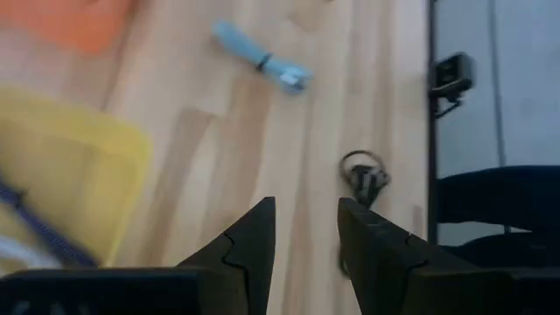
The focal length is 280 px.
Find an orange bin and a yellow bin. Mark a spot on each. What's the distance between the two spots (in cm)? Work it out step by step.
Orange bin: at (80, 24), depth: about 24.2 cm
Yellow bin: at (74, 156), depth: about 22.3 cm
Gap in the image plane: about 11.4 cm
Depth gap = 24.2 - 22.3 = 1.9 cm
Distance = sqrt(gap in the image plane^2 + depth gap^2) = sqrt(11.4^2 + 1.9^2) = 11.6 cm
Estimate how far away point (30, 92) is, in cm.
21.9
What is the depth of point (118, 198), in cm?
23.1
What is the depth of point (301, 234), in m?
0.29
